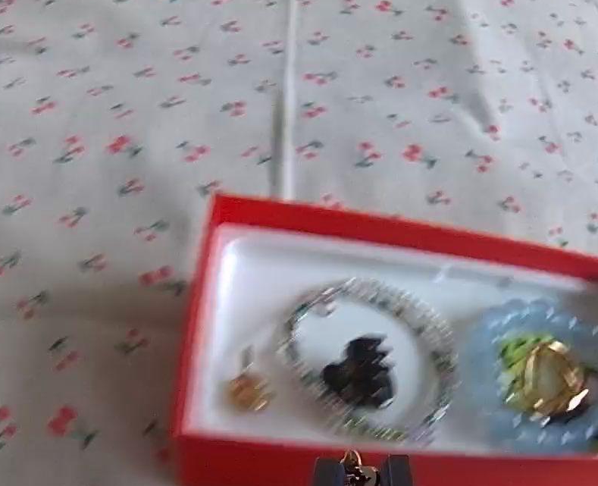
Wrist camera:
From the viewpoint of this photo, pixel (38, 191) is 26.2 centimetres away.
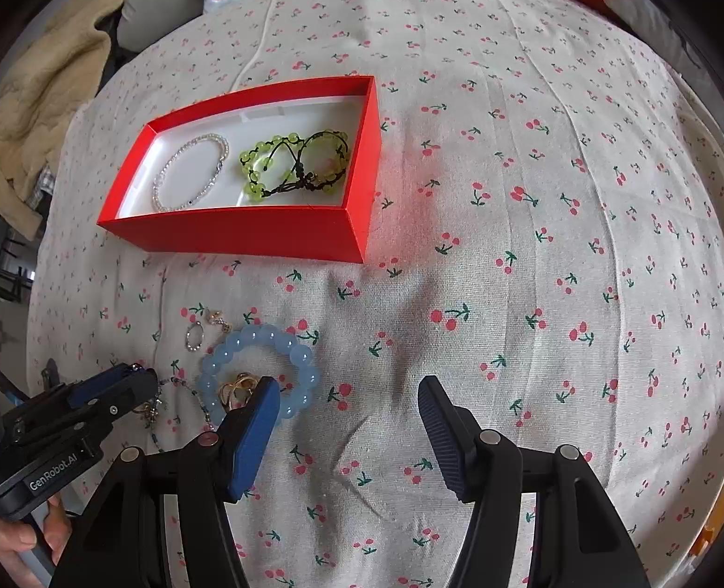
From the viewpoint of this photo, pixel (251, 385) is 14.1 centimetres away.
